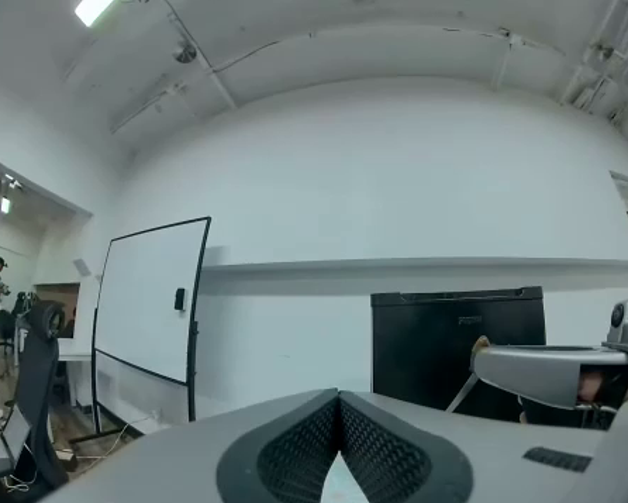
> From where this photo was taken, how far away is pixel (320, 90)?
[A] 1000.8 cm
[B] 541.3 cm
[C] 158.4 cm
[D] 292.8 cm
[C]
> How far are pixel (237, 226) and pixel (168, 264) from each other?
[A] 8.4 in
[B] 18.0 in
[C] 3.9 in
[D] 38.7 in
[B]
